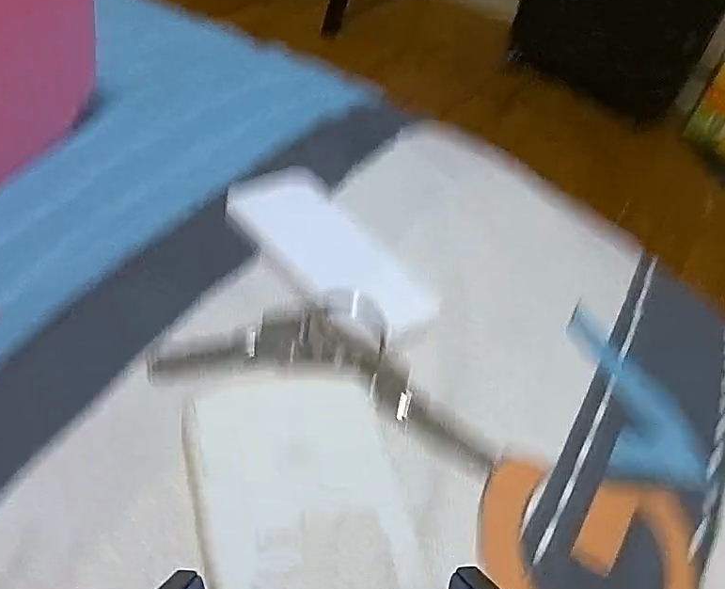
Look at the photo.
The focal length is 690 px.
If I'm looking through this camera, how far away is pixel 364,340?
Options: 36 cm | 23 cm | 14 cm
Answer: 23 cm
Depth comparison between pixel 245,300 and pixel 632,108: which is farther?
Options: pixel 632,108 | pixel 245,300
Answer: pixel 632,108
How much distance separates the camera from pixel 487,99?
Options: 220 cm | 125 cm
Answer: 125 cm
